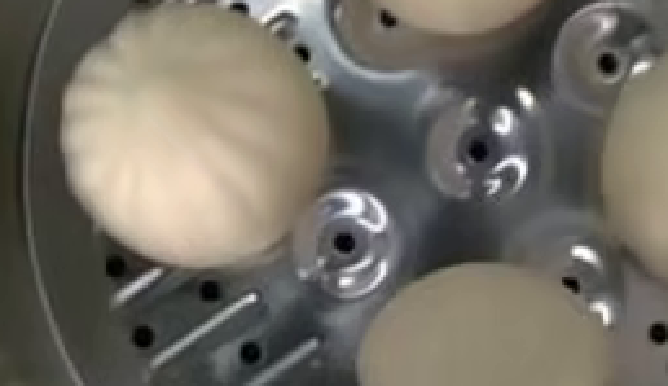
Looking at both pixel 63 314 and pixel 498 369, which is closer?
pixel 498 369

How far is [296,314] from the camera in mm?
275

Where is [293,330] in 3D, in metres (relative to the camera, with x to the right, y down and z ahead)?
(-0.012, 0.044, 0.274)

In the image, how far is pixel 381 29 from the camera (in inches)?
11.08

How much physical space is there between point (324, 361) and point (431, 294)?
56 mm

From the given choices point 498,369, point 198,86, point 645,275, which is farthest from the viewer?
point 645,275

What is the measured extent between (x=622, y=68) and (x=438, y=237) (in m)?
0.082

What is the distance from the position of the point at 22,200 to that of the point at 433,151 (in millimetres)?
129

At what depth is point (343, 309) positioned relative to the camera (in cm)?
27.3

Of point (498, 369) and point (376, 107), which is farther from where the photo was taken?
point (376, 107)

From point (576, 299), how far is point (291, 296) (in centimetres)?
9.3

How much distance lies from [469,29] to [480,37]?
0.020 metres

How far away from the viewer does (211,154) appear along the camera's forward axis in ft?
0.768

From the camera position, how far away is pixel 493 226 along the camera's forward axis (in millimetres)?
271

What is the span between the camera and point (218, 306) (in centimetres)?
27.7

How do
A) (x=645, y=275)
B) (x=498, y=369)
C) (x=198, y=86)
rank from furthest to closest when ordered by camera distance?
(x=645, y=275), (x=198, y=86), (x=498, y=369)

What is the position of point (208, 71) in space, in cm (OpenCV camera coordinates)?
(-3.3, -3.3, 23.8)

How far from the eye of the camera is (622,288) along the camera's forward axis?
0.265 metres

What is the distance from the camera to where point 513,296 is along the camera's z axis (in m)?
0.226

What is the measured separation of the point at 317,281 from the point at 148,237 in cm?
5.8

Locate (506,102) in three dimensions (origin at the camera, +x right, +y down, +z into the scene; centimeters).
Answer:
(5.7, -3.0, 27.4)

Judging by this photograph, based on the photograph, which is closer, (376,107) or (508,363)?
(508,363)

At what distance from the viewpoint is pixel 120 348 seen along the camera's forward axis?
0.906ft
